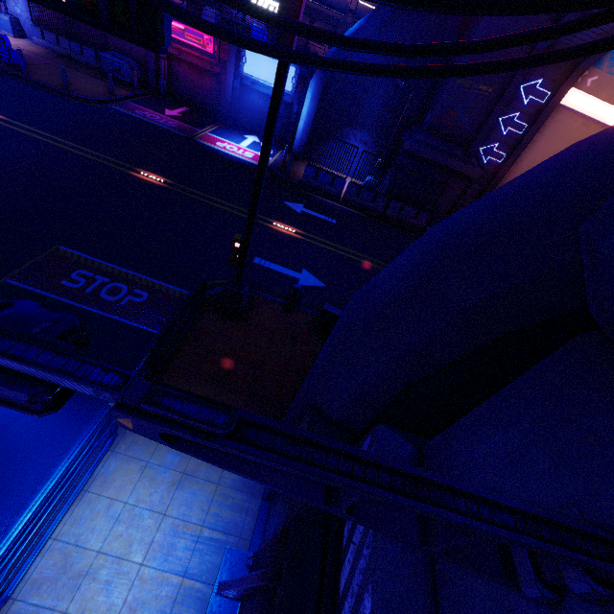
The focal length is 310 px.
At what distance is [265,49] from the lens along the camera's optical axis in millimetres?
3260

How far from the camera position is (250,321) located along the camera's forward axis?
9.25m

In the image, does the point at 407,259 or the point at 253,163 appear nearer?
the point at 407,259

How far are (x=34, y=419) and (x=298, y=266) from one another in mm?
8953

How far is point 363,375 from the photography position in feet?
12.4

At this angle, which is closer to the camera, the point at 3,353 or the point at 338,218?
the point at 3,353

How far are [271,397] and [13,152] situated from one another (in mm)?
13942

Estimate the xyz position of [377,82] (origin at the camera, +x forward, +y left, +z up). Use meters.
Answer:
(17.69, -4.06, 12.96)

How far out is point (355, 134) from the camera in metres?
19.6

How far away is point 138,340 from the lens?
7910mm

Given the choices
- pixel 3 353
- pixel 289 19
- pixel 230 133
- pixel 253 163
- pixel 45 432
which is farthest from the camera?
pixel 230 133

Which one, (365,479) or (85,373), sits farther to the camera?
(365,479)

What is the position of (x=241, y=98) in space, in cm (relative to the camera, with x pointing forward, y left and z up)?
(2159, 462, 1468)

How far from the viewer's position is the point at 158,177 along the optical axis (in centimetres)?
1380

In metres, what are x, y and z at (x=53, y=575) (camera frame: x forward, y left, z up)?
(4.58, 3.78, -4.00)

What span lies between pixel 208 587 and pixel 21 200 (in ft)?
40.5

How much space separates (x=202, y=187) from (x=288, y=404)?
11.4 metres

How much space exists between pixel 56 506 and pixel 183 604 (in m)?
2.64

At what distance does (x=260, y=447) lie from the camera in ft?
4.02

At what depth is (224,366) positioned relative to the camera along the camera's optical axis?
793 cm

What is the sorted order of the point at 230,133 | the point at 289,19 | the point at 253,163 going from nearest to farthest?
the point at 289,19 → the point at 253,163 → the point at 230,133

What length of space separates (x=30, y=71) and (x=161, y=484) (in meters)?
23.8

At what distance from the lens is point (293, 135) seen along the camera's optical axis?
21734mm
